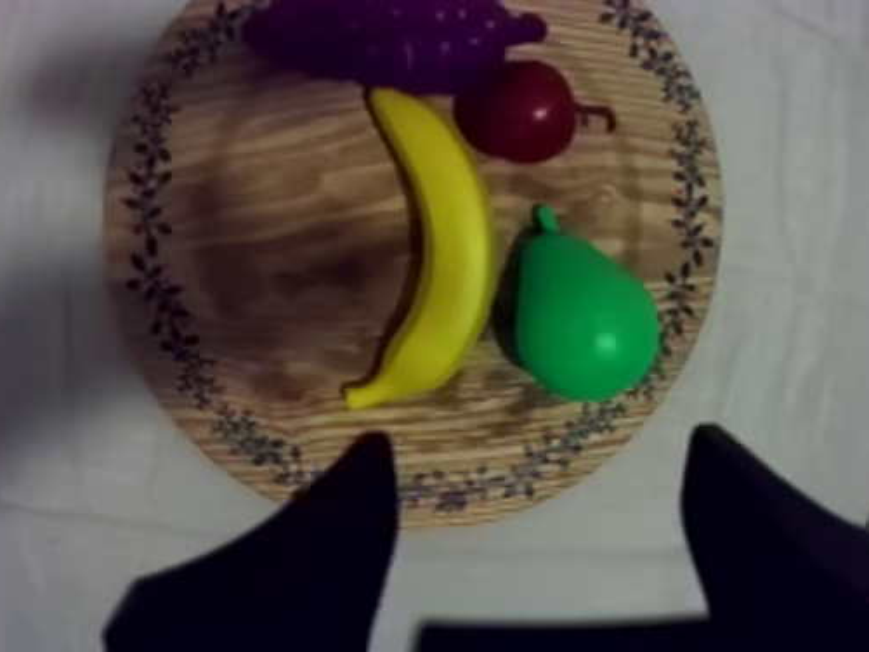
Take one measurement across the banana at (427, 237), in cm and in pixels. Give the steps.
Actual size ≈ 13.2 cm
Endpoints: (413, 394), (438, 115)
Size in the image = sqrt((438 - 413)^2 + (394 - 115)^2) = 280 px
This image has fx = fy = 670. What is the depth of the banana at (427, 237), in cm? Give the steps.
Distance from the camera = focal length * actual size / size in the image = 670 * 13.2 / 280 = 31.6 cm
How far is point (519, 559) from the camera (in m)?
0.378
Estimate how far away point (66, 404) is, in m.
0.284
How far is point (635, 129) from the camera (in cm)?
34.9
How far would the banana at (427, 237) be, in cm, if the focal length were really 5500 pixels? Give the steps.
Distance from the camera = focal length * actual size / size in the image = 5500 * 13.2 / 280 = 259.3 cm
